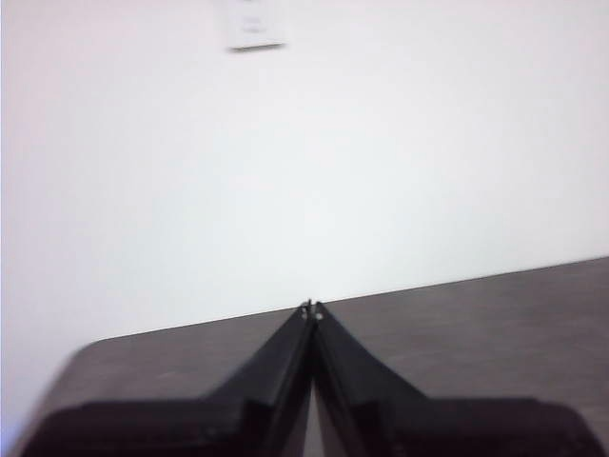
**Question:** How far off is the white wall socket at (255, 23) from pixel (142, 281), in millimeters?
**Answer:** 470

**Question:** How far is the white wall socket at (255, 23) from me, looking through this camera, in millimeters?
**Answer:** 680

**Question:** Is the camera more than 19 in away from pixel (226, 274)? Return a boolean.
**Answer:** true

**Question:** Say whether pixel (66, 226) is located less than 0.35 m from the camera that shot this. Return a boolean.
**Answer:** false

